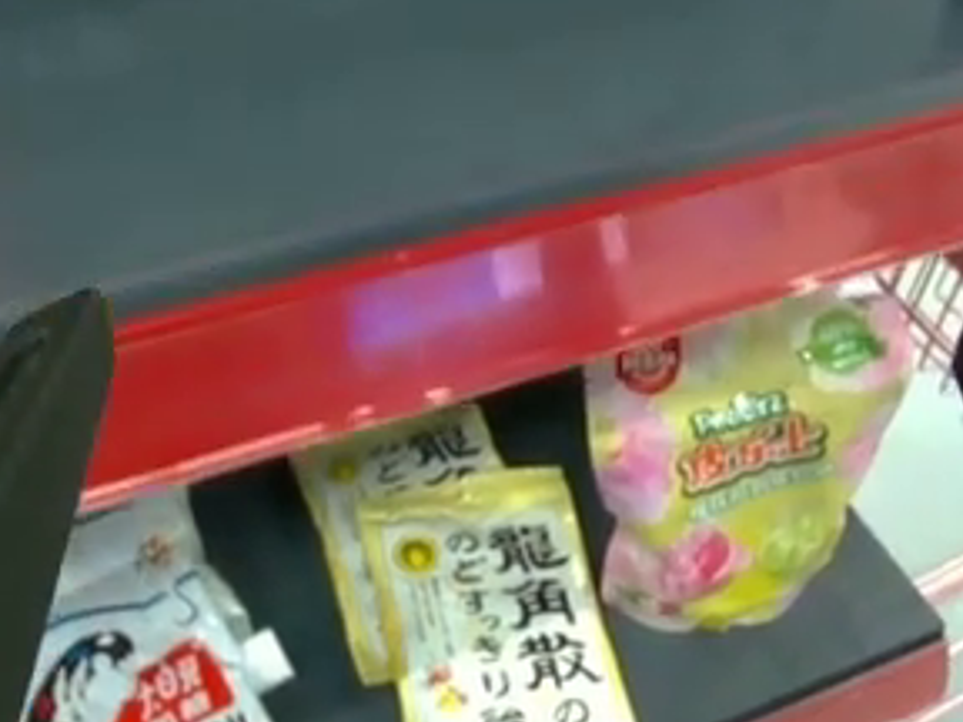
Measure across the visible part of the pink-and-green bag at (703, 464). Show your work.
Real size ≈ 15.6 cm
Edge pixels: (593, 475), (876, 449)
Size in the image = sqrt((876 - 593)^2 + (475 - 449)^2) = 284 px
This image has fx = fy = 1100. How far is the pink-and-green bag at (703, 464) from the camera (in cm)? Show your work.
Depth = focal length * real size / size in the image = 1100 * 15.6 / 284 = 60.4 cm
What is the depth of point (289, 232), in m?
0.259
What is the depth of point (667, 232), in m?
0.280
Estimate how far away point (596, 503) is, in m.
0.700
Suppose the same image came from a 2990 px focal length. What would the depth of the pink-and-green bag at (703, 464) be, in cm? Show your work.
Depth = focal length * real size / size in the image = 2990 * 15.6 / 284 = 164.2 cm
